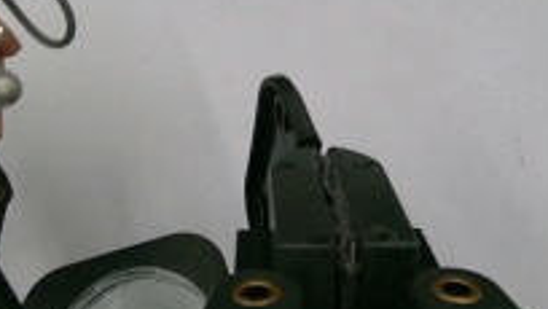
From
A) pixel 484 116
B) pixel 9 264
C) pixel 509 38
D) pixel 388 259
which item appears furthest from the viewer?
pixel 509 38

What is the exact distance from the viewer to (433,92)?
345 millimetres

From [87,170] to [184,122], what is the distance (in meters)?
0.062

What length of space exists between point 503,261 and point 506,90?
109mm

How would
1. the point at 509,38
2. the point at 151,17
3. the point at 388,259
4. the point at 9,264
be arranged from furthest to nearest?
the point at 151,17, the point at 509,38, the point at 9,264, the point at 388,259

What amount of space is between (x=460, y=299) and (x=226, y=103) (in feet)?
0.955

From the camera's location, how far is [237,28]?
0.384m

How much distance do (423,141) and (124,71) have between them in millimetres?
188

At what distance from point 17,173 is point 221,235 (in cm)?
12.7

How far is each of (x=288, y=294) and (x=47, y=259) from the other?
26.5 centimetres

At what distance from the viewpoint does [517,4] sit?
380mm

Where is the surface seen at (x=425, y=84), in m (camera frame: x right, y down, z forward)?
(0.091, -0.042, 0.349)

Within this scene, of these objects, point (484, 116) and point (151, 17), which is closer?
point (484, 116)

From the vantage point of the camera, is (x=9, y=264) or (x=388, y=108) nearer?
(x=9, y=264)

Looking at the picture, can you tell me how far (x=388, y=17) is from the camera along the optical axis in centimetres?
38.0

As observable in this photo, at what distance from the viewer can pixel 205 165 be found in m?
0.329

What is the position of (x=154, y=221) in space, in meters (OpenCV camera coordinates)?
(-0.064, 0.036, 0.312)

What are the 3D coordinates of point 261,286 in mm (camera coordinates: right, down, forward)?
(-1, 16, 72)

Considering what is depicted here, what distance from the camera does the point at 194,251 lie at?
0.209 m

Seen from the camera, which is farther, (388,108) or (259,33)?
(259,33)

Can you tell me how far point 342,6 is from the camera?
0.388m

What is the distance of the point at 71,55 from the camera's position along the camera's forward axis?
1.248ft

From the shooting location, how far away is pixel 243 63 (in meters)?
0.367
